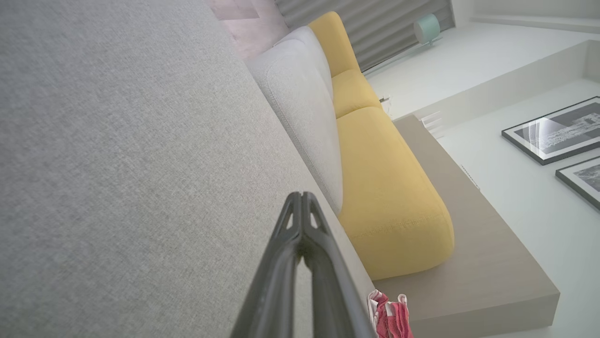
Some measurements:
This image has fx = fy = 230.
<question>Depth to the point at (227, 318), please.
A: 17.9 cm
B: 1.9 cm
C: 8.5 cm
D: 4.0 cm</question>
<answer>A: 17.9 cm</answer>
<question>Say whether the point at (448, 76) is located less than 100 cm from the camera that shot this.
A: No
B: Yes</question>
<answer>A: No</answer>
<question>Find the depth of the point at (446, 134).
A: 185.7 cm
B: 89.6 cm
C: 43.3 cm</question>
<answer>A: 185.7 cm</answer>
<question>camera to the point at (166, 265) distance pls
A: 1.6 cm
B: 7.2 cm
C: 15.2 cm
D: 3.4 cm</question>
<answer>C: 15.2 cm</answer>
